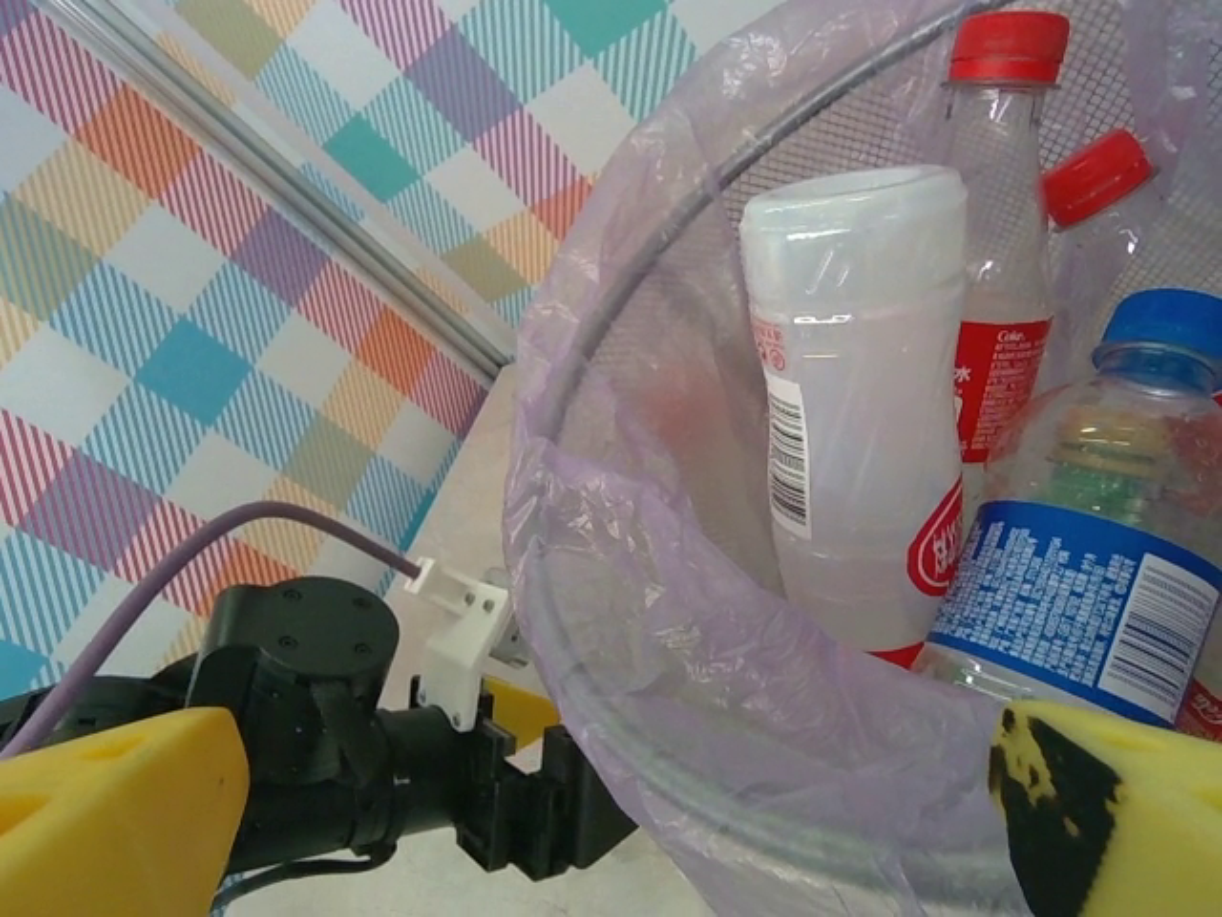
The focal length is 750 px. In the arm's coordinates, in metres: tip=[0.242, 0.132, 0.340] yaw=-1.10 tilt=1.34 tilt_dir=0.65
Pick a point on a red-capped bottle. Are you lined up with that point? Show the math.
Red-capped bottle: pixel (1007, 56)
Where the gripper would land, going straight down: (799, 859)
Offset right in the image: about 0.109 m
Offset up in the image: about 0.192 m
Image right, in the arm's axes = (cos(yaw), sin(yaw)) = (cos(-1.10), sin(-1.10)) = (0.454, -0.891)
Image up, in the arm's axes = (-sin(yaw), cos(yaw)) = (0.891, 0.454)
Move = offset right * image right + offset up * image up = 0.109 * (0.454, -0.891) + 0.192 * (0.891, 0.454) = (0.221, -0.010) m
Target = tip + move = (0.242, 0.132) + (0.221, -0.010) = (0.463, 0.122) m
Distance to move = sqrt(0.221^2 + (-0.010)^2) = 0.221 m
Lined up (within 0.02 m)? 0.221 >= 0.02, so no
